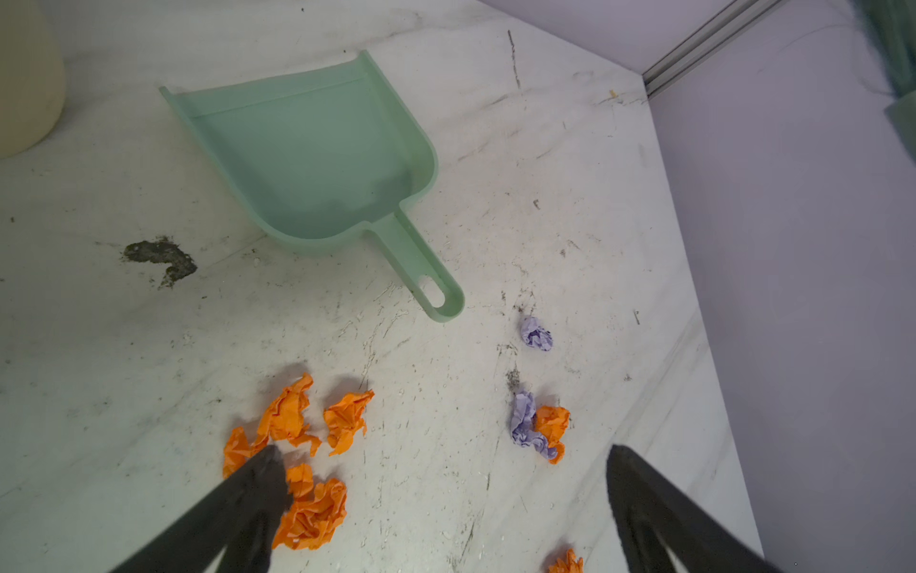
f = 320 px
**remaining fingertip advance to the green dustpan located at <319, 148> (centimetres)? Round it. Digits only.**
19

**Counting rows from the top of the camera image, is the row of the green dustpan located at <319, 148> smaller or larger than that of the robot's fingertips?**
smaller

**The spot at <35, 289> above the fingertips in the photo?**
yes

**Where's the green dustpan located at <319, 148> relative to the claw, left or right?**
left

